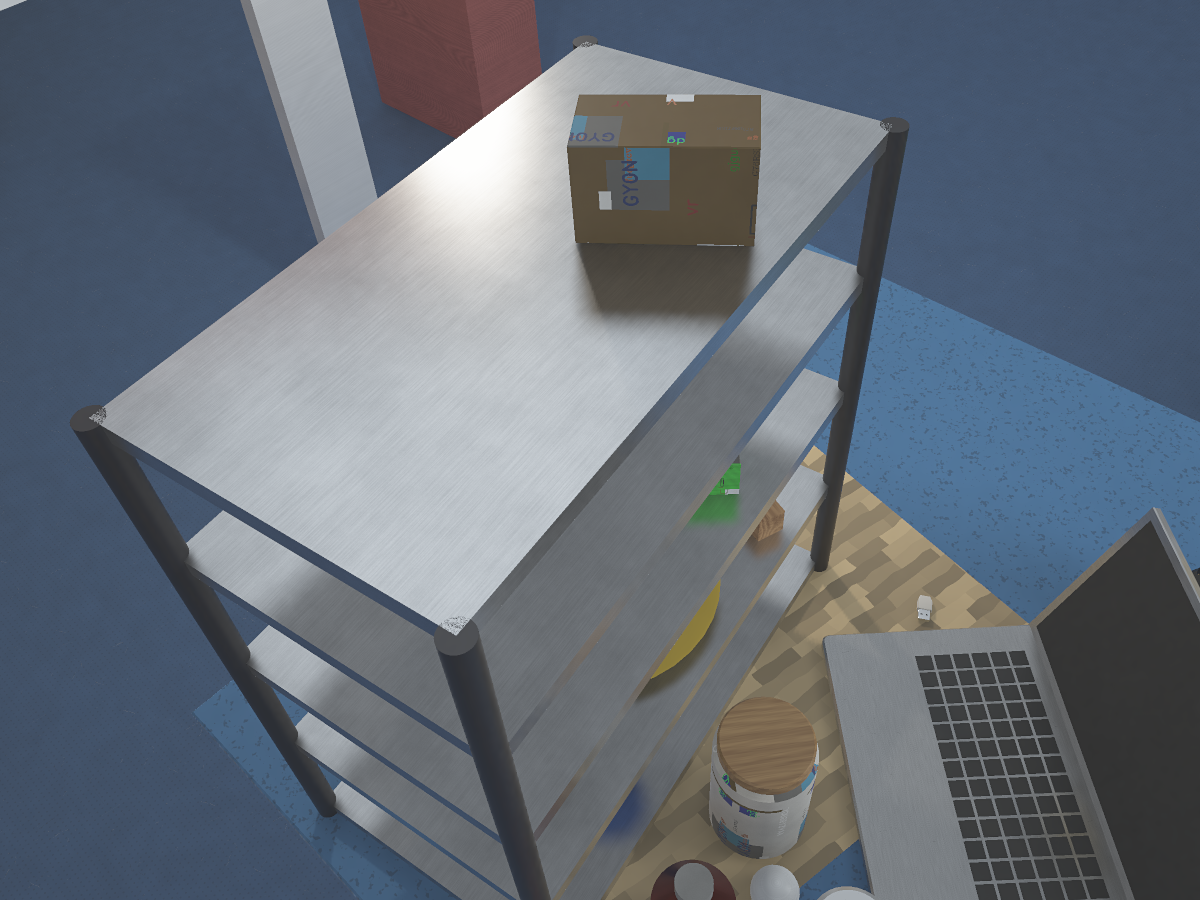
**Question:** Would you say the box at (665, 169) or the laptop at (1034, 742) is farther from the camera?
**Answer:** the laptop

**Question:** Checking: how far is the jar at (762, 777) from my camera right now? Roughly is fine.
**Answer:** 83 cm

**Question:** I want to know how far the USB stick at (924, 608) is from the camera. Roughly is fine.
**Answer:** 110 cm

